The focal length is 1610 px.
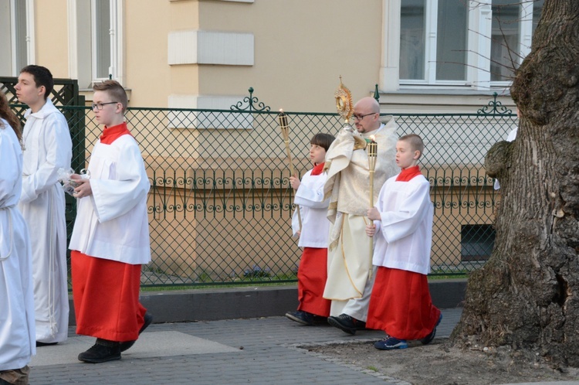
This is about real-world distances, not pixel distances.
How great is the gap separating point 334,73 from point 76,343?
22.8ft

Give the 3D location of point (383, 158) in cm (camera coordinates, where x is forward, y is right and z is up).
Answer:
(1306, 76, 28)

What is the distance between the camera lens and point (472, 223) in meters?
18.4

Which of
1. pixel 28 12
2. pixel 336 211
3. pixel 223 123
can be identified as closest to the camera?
pixel 336 211

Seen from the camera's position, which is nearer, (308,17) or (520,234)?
(520,234)

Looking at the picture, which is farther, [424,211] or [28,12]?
[28,12]

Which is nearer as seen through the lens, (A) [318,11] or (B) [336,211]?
(B) [336,211]

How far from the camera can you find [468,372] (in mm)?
10894

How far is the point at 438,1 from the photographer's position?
779 inches

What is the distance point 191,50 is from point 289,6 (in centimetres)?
146

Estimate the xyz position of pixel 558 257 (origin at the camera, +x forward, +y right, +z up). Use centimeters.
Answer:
(1118, 186, -45)

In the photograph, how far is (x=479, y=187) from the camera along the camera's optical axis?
18.9 metres

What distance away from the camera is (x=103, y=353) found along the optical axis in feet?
36.3

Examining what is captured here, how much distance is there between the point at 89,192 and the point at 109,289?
67cm

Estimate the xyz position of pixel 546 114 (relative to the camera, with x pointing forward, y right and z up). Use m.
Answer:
(11.31, 1.80, 0.54)

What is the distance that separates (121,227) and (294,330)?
3103 mm

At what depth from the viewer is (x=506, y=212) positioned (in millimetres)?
11770

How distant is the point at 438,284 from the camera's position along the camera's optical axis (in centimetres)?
1574

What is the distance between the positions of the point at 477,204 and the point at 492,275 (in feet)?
19.2

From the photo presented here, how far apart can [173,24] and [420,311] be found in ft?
21.0

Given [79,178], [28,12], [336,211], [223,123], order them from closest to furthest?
1. [79,178]
2. [336,211]
3. [223,123]
4. [28,12]

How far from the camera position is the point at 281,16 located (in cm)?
1793

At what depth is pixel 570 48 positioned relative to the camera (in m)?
11.2
